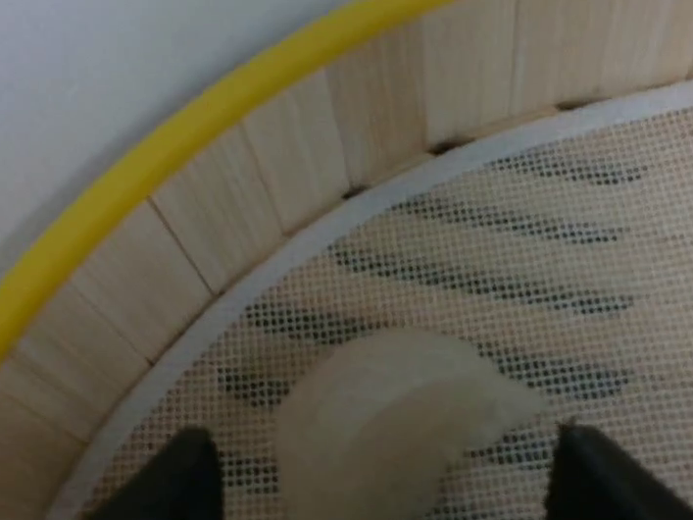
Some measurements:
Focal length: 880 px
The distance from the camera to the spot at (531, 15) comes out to 15.5 cm.
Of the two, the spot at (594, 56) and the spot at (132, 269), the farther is the spot at (594, 56).
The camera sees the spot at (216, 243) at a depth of 15.5 cm.
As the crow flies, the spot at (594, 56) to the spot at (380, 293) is 6.0 cm.
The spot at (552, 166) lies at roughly 17.4 cm from the camera.
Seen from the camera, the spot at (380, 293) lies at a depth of 16.7 cm.
